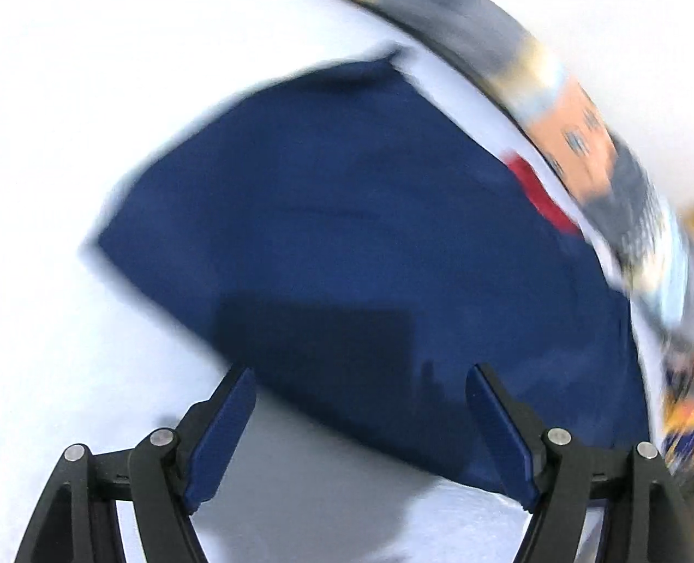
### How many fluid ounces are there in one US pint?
16 fluid ounces

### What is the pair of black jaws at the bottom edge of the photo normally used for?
Grasping and holding objects

### How far is it from the long patchwork bolster @ (568,102) over to the large navy blue garment @ (377,250), in cm? Digits only.
45.5

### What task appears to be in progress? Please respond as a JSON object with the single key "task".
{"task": "handling a piece of fabric laid on a white surface, possibly to fold or flatten it"}

### I'd like to know how much farther the spot at pixel (618,122) is than the spot at pixel (351,418) from where the camera is. (in cm) Digits only.
50.2

### Which is at a greater distance from the camera, the large navy blue garment @ (377,250) or the long patchwork bolster @ (568,102)?
long patchwork bolster

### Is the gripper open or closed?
Open

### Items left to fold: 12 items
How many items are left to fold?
There are 12 items left to fold.

